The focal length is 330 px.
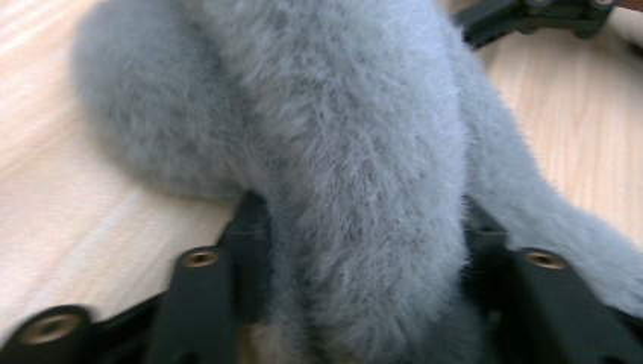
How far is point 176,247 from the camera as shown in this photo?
101mm

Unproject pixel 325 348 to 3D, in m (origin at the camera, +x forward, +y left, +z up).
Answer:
(0.075, -0.001, -0.038)

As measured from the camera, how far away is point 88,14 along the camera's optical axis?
0.114 meters

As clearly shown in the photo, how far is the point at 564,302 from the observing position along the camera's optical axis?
0.188 ft

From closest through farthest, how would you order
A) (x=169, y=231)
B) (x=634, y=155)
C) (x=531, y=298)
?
(x=531, y=298)
(x=169, y=231)
(x=634, y=155)

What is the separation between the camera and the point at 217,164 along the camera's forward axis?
0.278ft

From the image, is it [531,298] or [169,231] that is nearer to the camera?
[531,298]

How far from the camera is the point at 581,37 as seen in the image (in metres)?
0.151

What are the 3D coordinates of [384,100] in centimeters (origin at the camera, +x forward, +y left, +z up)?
(7.2, -1.4, 1.8)

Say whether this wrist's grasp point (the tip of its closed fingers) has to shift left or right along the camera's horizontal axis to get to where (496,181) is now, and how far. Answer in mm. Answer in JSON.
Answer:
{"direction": "right", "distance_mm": 47}

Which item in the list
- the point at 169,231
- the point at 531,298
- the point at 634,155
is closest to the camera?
the point at 531,298

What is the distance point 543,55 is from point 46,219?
26.6cm

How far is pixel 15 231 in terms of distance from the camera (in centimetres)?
9.0

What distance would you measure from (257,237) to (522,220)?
82 mm

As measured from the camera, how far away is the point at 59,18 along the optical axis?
4.69 inches

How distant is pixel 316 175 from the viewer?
72mm

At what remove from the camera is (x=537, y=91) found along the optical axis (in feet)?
0.629

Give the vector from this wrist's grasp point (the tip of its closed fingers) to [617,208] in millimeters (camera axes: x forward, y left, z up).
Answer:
(58, -146, -6)

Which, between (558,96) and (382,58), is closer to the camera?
(382,58)

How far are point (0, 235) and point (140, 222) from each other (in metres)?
0.033

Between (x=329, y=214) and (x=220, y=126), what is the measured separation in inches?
1.41

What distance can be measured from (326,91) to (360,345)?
5.6 centimetres

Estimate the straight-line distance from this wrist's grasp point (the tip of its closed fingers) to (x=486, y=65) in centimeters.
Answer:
13.3

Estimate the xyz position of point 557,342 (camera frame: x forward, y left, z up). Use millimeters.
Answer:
(50, -36, -24)

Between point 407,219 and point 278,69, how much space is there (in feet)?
0.143

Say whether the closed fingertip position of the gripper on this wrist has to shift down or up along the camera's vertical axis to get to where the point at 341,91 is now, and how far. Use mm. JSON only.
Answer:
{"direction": "up", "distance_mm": 27}

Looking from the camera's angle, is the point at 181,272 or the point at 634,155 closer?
the point at 181,272
